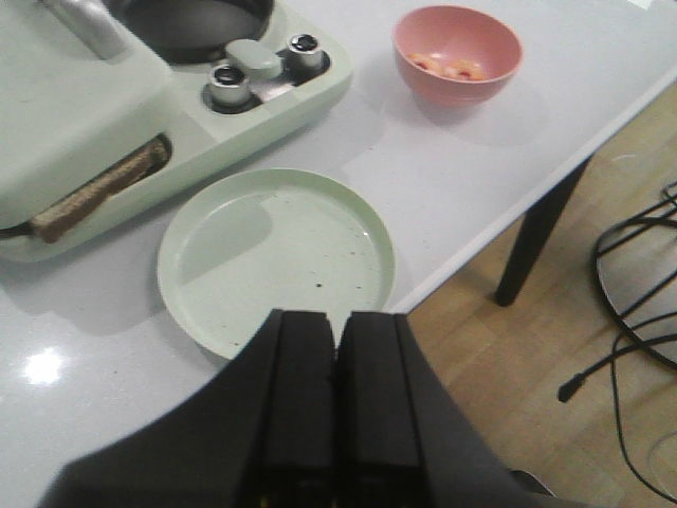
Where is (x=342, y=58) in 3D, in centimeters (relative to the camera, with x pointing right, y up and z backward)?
(0.3, 16.6, -50.2)

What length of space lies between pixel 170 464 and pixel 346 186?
39.5cm

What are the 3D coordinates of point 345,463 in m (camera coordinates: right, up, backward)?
(0.001, -0.033, -0.075)

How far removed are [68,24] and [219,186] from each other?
6.40 inches

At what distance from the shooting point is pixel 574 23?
67.8 centimetres

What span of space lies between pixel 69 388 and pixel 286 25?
0.381m

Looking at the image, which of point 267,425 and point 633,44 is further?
point 633,44

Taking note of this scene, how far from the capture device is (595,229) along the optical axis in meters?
1.500

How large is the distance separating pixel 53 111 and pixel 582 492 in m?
1.179

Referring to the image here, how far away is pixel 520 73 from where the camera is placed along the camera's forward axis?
608 millimetres

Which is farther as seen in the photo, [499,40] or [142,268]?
[499,40]

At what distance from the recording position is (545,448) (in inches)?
44.33

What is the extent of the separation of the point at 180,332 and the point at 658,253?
1472 mm

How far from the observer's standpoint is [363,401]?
82 millimetres

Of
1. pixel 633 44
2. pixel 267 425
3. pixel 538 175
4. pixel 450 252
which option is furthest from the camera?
pixel 633 44

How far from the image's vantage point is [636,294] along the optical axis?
137.4 cm

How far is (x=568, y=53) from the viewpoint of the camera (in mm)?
639

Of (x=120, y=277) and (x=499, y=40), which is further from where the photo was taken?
(x=499, y=40)

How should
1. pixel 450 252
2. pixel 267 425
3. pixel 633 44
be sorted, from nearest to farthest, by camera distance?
pixel 267 425 < pixel 450 252 < pixel 633 44

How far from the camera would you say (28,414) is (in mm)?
348

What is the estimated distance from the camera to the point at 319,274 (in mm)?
420

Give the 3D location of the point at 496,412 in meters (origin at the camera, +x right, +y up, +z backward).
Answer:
(0.350, -0.404, -1.163)
